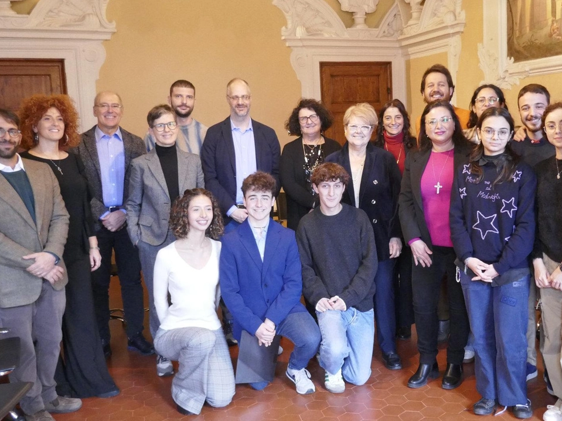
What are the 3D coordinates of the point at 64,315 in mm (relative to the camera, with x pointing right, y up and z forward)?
(-1174, -570, 3200)

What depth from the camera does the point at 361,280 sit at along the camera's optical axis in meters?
3.24

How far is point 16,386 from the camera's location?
2310 millimetres

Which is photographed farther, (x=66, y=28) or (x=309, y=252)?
(x=66, y=28)

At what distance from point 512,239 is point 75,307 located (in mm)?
2298

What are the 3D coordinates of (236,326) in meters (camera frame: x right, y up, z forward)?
(-0.25, -0.66, 3.30)

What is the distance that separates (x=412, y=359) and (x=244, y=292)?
1.19 metres

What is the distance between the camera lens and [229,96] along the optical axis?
3843 millimetres

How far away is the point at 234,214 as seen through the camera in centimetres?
368

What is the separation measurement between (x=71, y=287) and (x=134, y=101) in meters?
3.84

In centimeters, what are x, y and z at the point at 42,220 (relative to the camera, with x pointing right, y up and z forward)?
(-117, -5, 290)

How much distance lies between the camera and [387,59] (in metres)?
7.39

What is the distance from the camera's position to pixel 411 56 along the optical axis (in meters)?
7.25

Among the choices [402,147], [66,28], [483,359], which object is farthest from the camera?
[66,28]

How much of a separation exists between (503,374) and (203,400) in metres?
1.56

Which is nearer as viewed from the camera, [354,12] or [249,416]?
[249,416]

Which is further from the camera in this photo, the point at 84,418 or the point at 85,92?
the point at 85,92

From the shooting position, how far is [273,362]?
3347mm

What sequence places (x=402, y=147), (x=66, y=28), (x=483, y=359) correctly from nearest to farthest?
(x=483, y=359) → (x=402, y=147) → (x=66, y=28)

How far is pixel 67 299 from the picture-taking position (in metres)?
3.16

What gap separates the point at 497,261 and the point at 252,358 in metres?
1.45

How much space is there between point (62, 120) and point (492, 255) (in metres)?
2.35

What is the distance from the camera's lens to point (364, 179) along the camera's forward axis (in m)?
3.40
